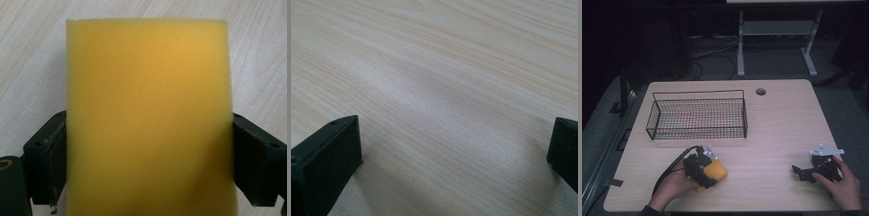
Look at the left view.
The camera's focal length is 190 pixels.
Looking through the camera, the sponge at (x=146, y=118) is about 71mm away.
Out of pixel (x=37, y=111) and pixel (x=124, y=117), closest to the camera is pixel (x=124, y=117).
Seen from the camera, pixel (x=245, y=71) lies at a depth of 124mm.
In the real scene, pixel (x=168, y=143) and the sponge at (x=146, y=118) are separated by 12mm, point to point.
Of pixel (x=255, y=171) and pixel (x=8, y=94), the one in front from the camera's view is pixel (x=255, y=171).
